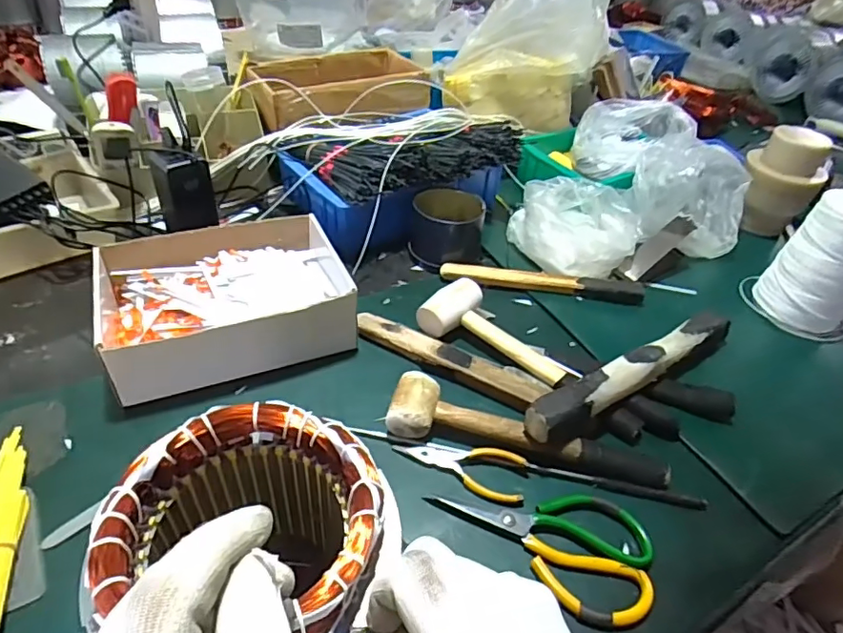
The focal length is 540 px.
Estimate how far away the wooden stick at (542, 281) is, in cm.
69.8
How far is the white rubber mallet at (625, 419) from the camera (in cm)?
57.6
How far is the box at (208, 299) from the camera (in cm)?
58.8
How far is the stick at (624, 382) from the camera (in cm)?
56.3
